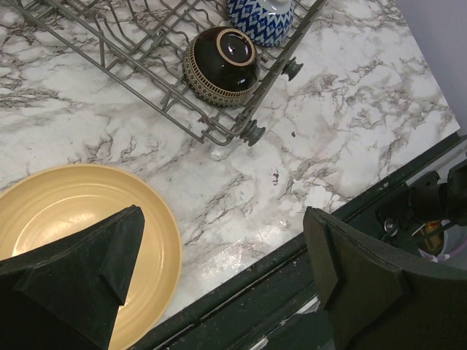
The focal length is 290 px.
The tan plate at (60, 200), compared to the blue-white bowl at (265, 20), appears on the left side in the image.
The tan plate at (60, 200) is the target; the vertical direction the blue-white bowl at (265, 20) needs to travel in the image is down.
